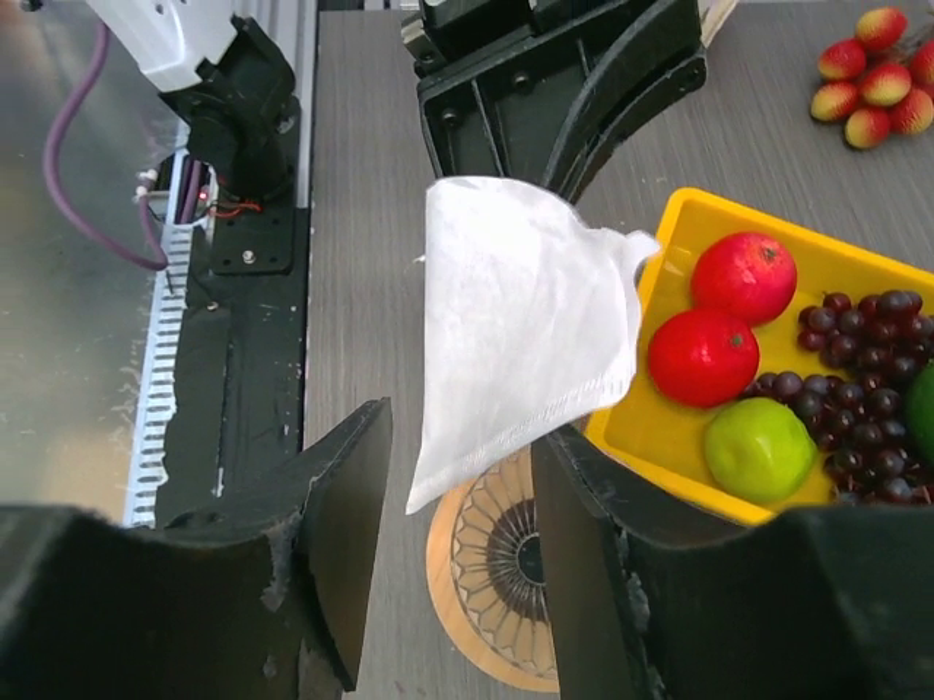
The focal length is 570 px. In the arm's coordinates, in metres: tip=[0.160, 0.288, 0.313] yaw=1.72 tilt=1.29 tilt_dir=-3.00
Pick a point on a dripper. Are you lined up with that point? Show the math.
Dripper: pixel (515, 560)
Going straight down, the gripper lands at: (458, 418)
Gap right in the picture ≈ 0.034 m
Gap up in the picture ≈ -0.025 m
Picture right, in the arm's axes = (cos(yaw), sin(yaw)) = (cos(1.72), sin(1.72)) = (-0.149, 0.989)
Picture up, in the arm's axes = (-sin(yaw), cos(yaw)) = (-0.989, -0.149)
Move = gap right × picture right + gap up × picture up = 0.034 × (-0.149, 0.989) + (-0.025) × (-0.989, -0.149) = (0.020, 0.037) m
New position = tip + move = (0.160, 0.288) + (0.020, 0.037) = (0.180, 0.325) m
Length of the move = √(0.020² + 0.037²) = 0.042 m
Lined up (within 0.02 m)? 0.042 ≥ 0.02, so no
